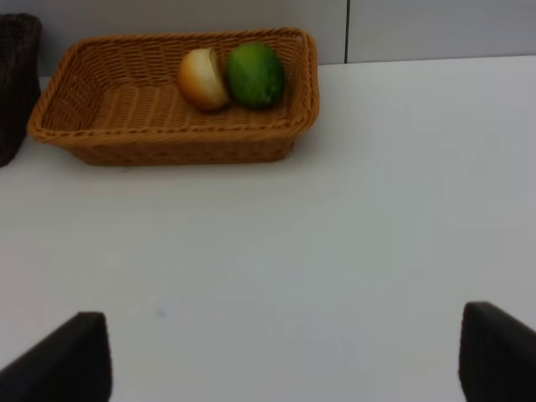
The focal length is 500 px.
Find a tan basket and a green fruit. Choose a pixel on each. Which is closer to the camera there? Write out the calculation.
Tan basket: pixel (112, 106), depth ≈ 58.5 cm
Green fruit: pixel (255, 74), depth ≈ 52.1 cm
Depths: 52.1 < 58.5
Closer to the camera: green fruit
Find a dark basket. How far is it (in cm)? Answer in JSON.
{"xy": [19, 28], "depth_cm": 56.5}
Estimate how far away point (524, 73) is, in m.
0.585
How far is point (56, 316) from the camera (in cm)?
40.6
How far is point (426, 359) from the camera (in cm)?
35.8
